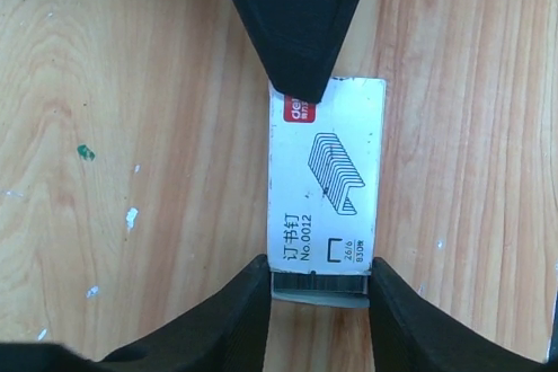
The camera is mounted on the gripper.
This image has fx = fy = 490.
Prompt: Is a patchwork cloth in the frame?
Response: No

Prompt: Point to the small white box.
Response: <327, 183>

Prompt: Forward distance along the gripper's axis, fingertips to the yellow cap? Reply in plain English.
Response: This image doesn't seem to have a yellow cap in it.

